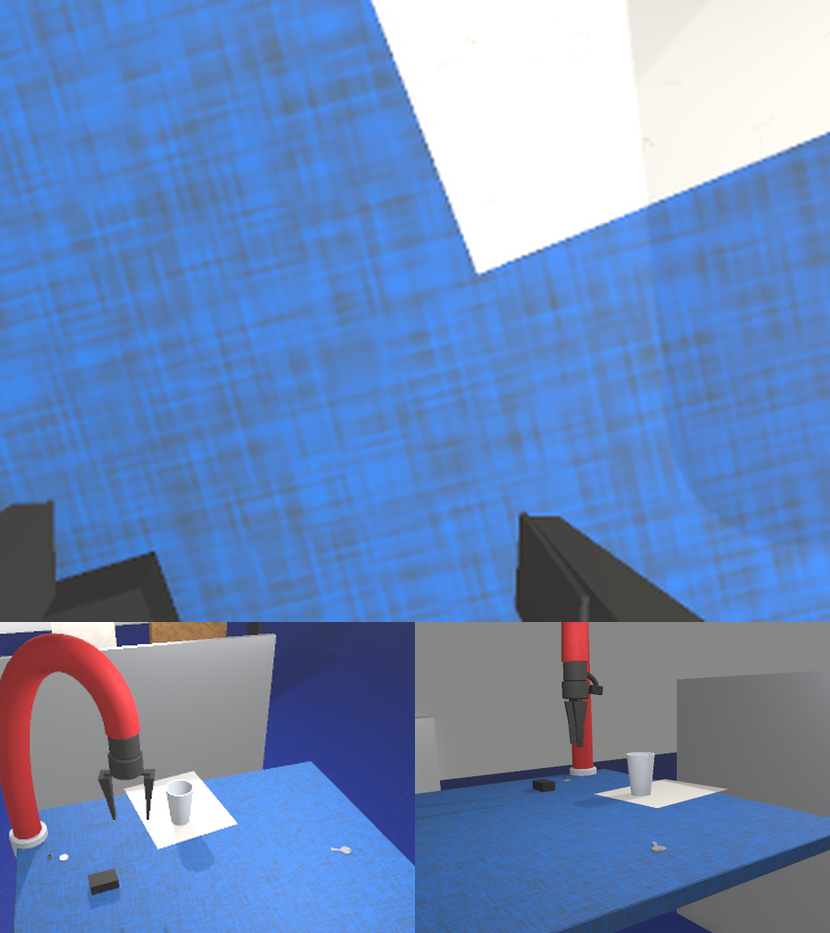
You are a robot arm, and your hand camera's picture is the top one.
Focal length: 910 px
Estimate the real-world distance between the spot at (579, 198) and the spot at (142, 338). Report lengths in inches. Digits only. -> 5.1
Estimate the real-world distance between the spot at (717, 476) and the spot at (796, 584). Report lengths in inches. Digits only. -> 1.6
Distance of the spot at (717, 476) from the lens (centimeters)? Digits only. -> 27.9
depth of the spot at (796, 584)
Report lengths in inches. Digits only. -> 11.3
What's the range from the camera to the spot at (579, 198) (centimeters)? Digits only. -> 26.1
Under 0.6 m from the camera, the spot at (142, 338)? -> yep
